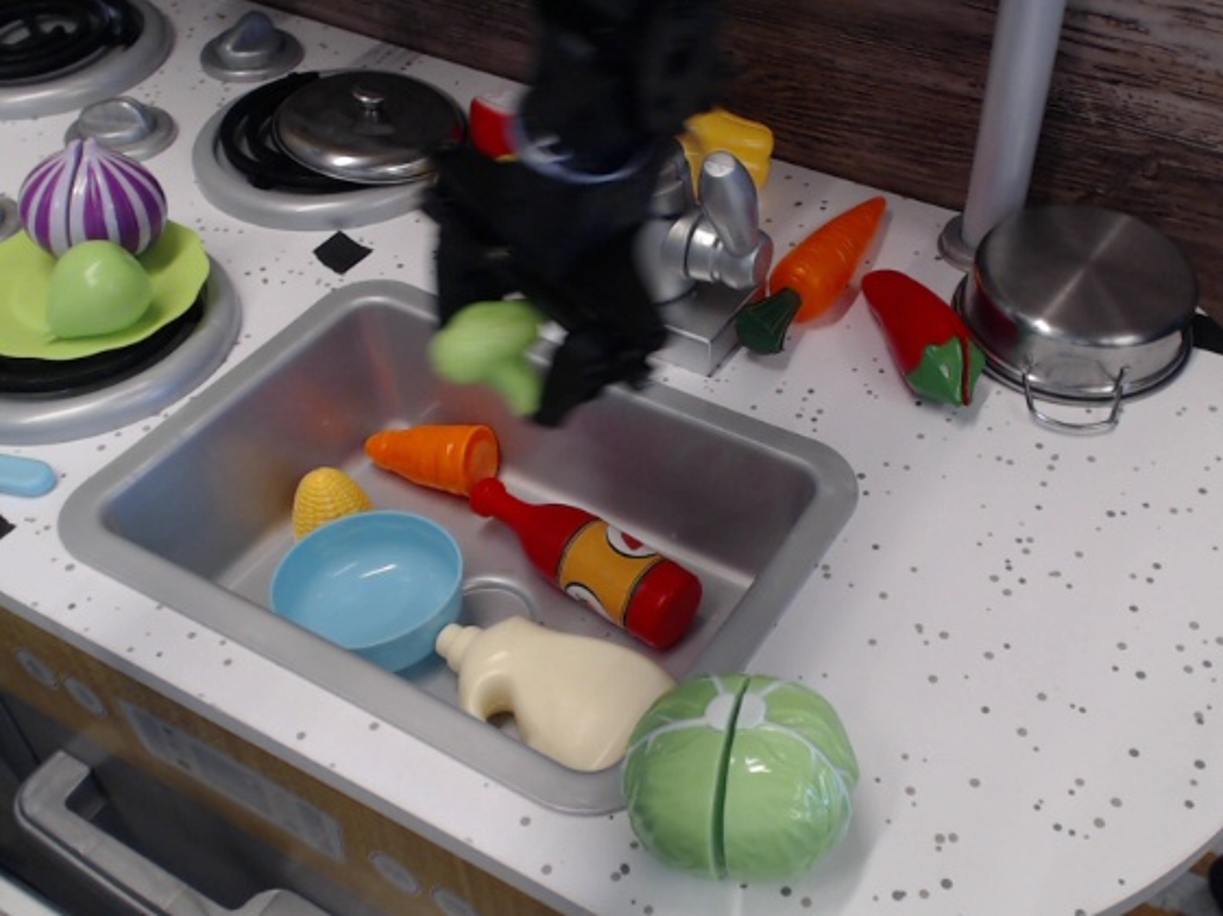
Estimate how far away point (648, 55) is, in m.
0.337
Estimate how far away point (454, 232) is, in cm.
43.0
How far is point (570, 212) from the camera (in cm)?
39.0
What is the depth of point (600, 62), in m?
0.351
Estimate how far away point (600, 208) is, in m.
0.398
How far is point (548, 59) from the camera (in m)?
0.361
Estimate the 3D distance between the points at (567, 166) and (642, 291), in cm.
5.6
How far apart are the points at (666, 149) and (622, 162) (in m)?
0.028
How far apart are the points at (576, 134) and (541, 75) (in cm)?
1.8
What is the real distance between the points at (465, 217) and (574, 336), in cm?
5.6
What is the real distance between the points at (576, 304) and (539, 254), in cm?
2.7
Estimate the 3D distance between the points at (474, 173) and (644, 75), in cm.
10.2
